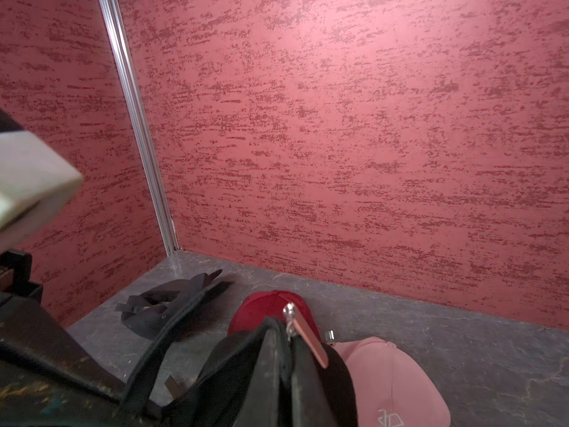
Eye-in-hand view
Prompt: Measure the straight-line distance from the pink cap seen at (385, 372) to the spot at (31, 374). Measure in cm. No need to be exact. Answer in JSON.
Response: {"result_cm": 43}

Prompt: I'd like the distance from the camera to the spot at (92, 84). Measure in cm. No need to be exact. Answer in JSON.
Response: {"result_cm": 66}

Prompt: Tell me how far it is between the spot at (92, 84) and the spot at (484, 365). Measure in cm. No need to be exact. Answer in JSON.
Response: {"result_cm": 111}

Prompt: Farther one, the pink cap seen at (385, 372) or the spot at (307, 410)? Answer in JSON.
Response: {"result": "pink cap seen at (385, 372)"}

Prompt: Find the distance between the spot at (473, 348) and the camera. Measure in cm. No need to be exact. Answer in JSON.
Response: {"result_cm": 48}

Prompt: Quick one: the spot at (279, 146) or the spot at (31, 374), which is farther out from the camera? Answer in JSON.
Response: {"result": "spot at (279, 146)"}

Prompt: From the viewpoint of this shot, is the spot at (484, 365) under 30 centimetres away? Answer in JSON.
Response: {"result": false}

